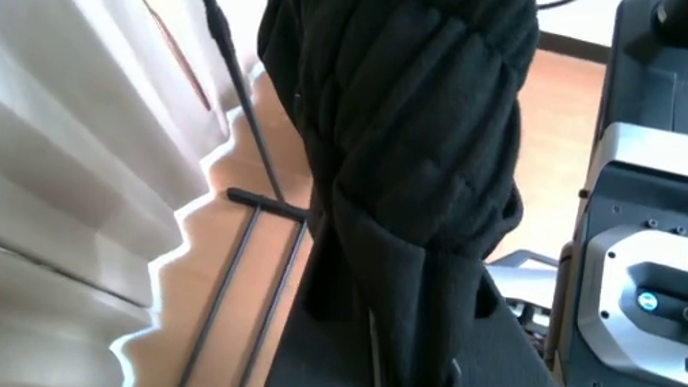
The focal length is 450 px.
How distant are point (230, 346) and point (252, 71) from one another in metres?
0.954

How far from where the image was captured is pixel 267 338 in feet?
4.317

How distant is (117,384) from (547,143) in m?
1.582

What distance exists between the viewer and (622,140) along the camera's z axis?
18.52 inches

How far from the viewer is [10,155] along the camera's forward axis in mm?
805

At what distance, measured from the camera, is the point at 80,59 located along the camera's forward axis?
2.848 ft

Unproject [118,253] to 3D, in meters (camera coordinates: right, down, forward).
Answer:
(-0.605, 0.161, 1.197)

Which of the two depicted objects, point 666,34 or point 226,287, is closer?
point 666,34

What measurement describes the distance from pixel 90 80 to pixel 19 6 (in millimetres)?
199

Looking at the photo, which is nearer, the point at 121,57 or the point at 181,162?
the point at 121,57

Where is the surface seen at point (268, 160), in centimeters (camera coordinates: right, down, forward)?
(-19.5, -8.4, 115.8)

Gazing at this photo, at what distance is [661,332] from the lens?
39.7cm

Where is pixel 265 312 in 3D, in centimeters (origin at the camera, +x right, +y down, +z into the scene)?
(-23.8, 36.6, 135.2)

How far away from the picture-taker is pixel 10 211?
823mm

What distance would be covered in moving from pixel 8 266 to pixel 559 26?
1852 mm

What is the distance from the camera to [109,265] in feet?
3.705

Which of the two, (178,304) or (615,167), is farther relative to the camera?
(178,304)

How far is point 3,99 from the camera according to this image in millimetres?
728

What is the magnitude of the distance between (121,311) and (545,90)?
1.595 metres

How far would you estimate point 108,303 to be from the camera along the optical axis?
42.77 inches

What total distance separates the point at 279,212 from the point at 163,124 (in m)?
0.472

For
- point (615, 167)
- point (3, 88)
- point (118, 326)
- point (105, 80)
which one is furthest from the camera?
point (118, 326)

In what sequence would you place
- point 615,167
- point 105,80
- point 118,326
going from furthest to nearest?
1. point 118,326
2. point 105,80
3. point 615,167
